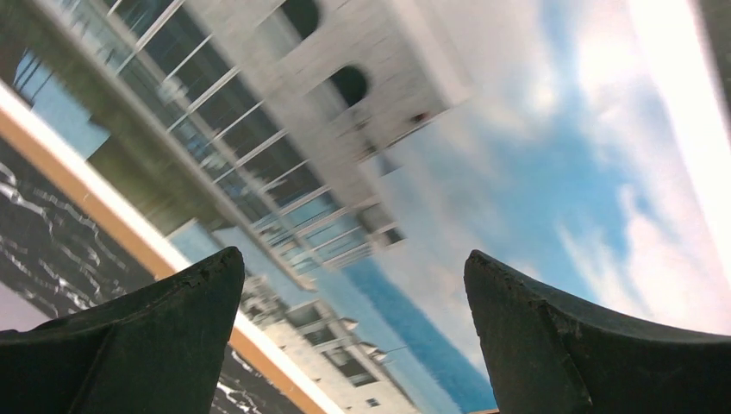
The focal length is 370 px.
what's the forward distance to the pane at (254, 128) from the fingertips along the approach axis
7.4 centimetres.

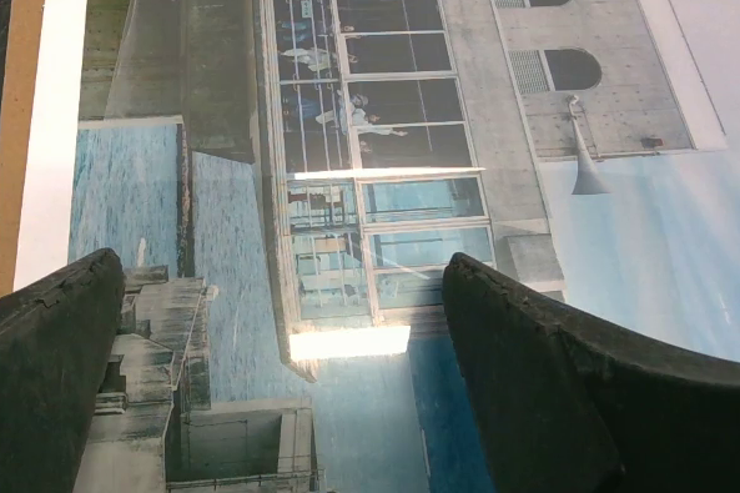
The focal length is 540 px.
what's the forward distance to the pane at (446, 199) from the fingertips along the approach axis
2.3 centimetres.

